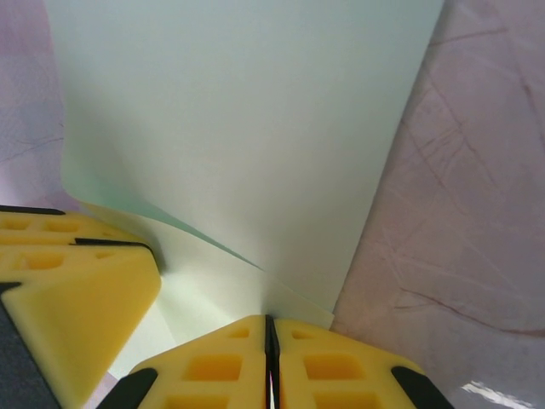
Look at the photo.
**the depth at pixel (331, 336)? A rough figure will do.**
About 8 centimetres

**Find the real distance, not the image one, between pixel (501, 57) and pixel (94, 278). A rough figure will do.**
About 9 centimetres

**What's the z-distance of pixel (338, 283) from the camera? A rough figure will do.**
About 7 centimetres

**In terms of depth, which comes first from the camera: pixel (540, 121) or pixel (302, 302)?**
Pixel (540, 121)

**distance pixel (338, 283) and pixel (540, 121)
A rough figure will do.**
About 5 centimetres

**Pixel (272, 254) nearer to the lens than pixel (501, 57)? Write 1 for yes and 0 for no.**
0

